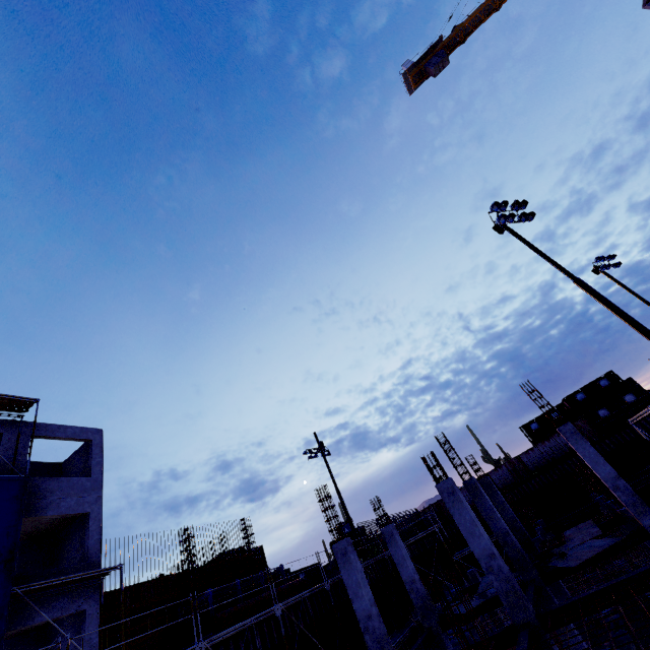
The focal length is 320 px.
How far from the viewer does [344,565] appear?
12711 mm

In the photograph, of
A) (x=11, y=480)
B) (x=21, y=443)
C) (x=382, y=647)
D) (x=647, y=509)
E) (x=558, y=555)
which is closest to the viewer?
(x=382, y=647)

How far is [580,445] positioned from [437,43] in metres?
53.8

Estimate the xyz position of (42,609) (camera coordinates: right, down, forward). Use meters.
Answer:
(-11.39, 11.47, 13.09)

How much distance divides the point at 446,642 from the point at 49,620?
1589cm

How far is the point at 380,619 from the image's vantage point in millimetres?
11875

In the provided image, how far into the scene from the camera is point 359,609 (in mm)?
11914

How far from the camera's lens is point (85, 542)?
51.7 feet

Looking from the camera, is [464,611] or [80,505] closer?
[464,611]

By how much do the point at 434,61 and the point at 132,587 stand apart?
62.0 m

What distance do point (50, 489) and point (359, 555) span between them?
25.7 metres

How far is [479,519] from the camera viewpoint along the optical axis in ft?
115

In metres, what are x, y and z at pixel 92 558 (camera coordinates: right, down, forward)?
(-11.00, 11.04, 15.40)

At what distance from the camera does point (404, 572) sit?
15.8 m

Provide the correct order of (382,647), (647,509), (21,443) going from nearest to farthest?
(382,647) → (647,509) → (21,443)

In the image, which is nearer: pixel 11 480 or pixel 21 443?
pixel 11 480

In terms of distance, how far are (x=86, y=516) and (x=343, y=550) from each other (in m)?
13.3

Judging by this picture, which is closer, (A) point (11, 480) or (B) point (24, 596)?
(B) point (24, 596)

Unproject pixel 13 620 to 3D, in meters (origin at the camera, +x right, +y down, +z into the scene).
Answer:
(-11.83, 11.21, 12.35)

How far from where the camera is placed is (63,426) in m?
18.0

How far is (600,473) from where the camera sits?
13.4 metres

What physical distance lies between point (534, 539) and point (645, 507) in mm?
11340

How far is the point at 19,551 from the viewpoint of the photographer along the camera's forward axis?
1653cm
